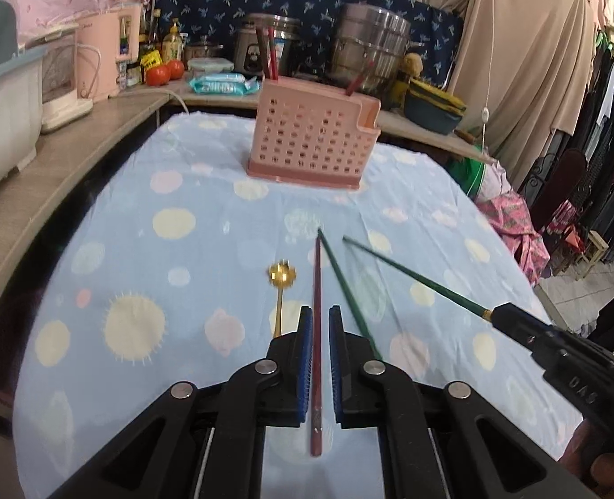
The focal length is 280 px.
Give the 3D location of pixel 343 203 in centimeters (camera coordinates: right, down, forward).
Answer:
(5.1, -6.5, 38.3)

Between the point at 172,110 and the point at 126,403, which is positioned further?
the point at 172,110

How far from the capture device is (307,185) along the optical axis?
1.331ft

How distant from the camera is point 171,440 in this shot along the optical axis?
48 millimetres

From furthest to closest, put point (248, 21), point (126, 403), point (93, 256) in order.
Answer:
point (248, 21) → point (93, 256) → point (126, 403)

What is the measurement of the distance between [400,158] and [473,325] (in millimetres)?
446

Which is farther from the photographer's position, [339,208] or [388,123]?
[388,123]

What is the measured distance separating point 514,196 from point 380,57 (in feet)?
2.573

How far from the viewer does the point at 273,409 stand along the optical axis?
0.066 metres

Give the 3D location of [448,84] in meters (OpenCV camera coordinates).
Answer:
(0.654, -0.768, 0.989)

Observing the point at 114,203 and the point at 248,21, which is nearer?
the point at 114,203

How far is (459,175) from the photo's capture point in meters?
0.961

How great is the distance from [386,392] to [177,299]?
0.694ft

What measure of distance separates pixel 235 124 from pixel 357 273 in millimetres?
421

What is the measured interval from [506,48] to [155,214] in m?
1.513

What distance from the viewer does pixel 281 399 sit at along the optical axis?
69 mm

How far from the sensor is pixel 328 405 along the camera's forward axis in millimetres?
190

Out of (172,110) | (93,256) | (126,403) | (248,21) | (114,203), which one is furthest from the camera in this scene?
(248,21)

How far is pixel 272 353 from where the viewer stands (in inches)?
3.55

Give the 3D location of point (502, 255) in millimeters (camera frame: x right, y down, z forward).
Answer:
(348, 14, 401)

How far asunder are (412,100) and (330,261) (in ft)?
2.623

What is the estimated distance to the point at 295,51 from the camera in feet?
2.692

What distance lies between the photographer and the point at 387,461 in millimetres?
47
